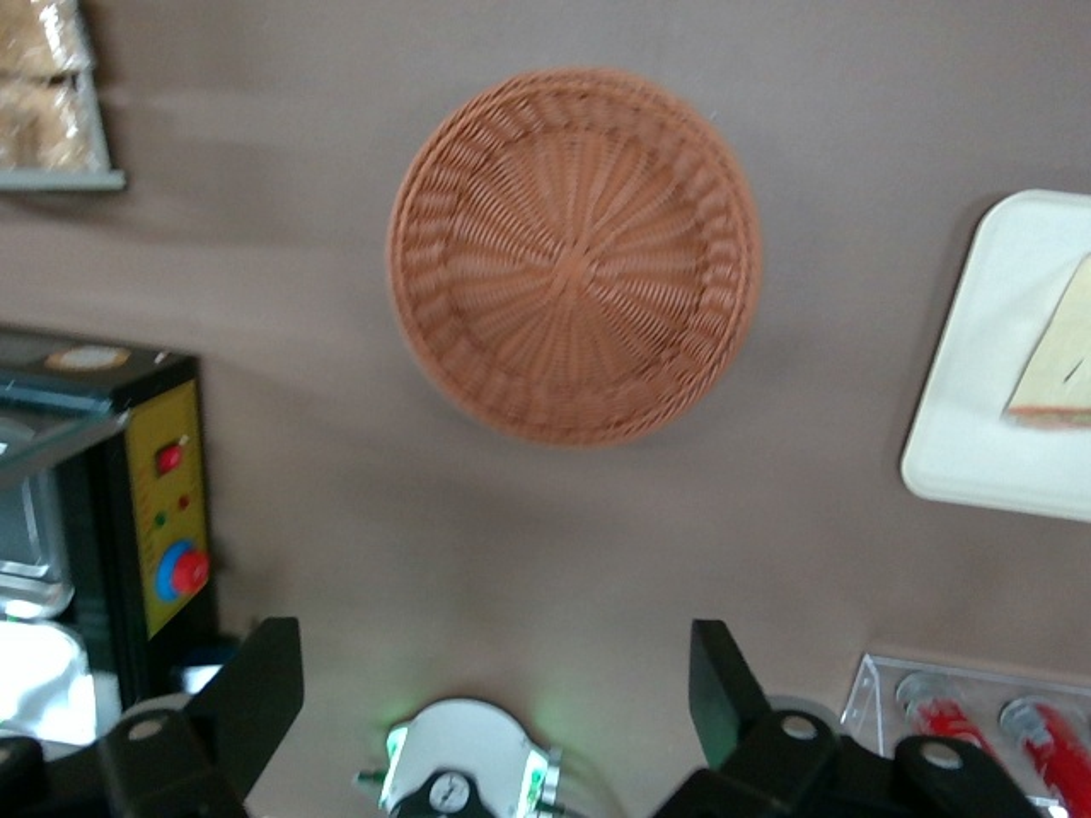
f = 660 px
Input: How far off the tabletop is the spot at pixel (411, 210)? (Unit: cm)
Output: 5.3
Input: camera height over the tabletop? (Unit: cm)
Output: 58.0
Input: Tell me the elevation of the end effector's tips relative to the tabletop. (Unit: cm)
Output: 44.7
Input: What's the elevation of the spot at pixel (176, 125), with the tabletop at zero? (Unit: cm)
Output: 0.0
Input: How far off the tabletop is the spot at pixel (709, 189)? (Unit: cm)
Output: 4.3
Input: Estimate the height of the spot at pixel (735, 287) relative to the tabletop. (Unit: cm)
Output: 5.2
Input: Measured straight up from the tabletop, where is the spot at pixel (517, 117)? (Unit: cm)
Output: 3.8
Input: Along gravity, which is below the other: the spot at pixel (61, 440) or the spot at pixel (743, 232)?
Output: spot at pixel (743, 232)
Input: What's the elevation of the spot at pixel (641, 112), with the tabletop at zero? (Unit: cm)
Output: 5.1
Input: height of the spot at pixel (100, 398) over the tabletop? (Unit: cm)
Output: 12.4
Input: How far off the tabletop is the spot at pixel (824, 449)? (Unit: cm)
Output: 0.0
